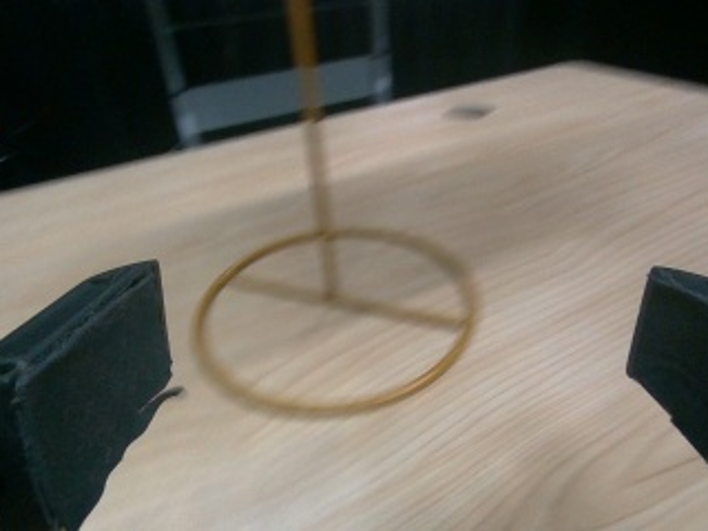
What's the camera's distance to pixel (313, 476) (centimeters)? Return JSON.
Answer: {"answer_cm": 19.2}
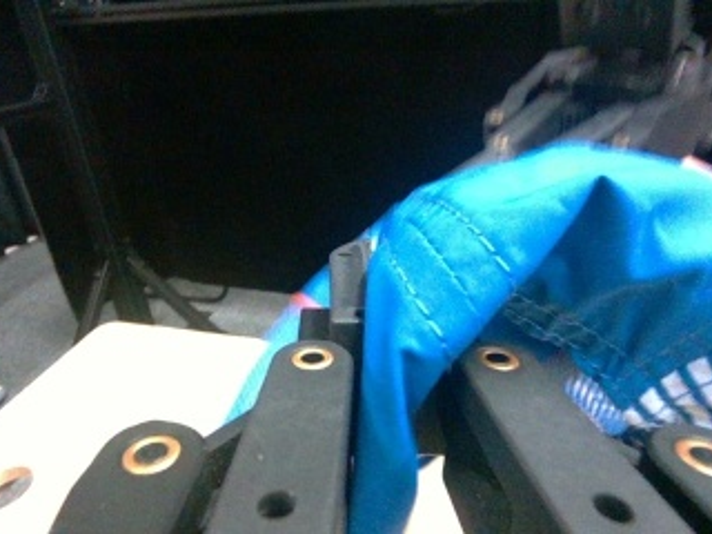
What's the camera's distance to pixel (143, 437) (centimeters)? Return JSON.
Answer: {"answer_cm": 6.0}
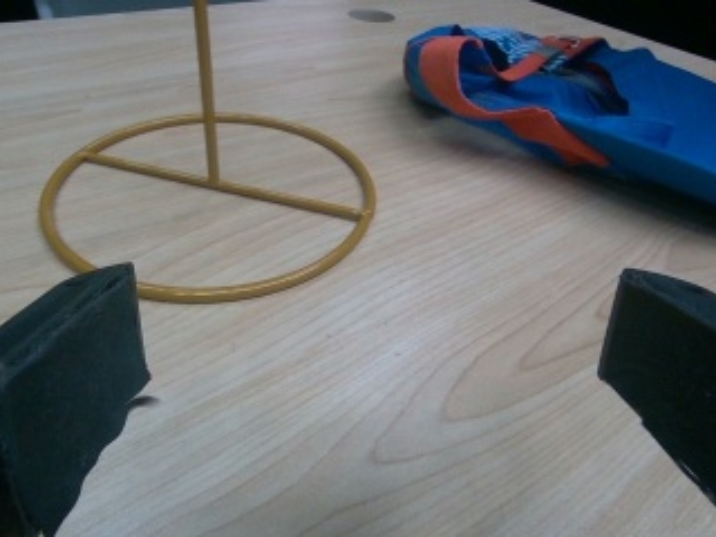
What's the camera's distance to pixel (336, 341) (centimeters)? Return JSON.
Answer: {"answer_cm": 17.8}
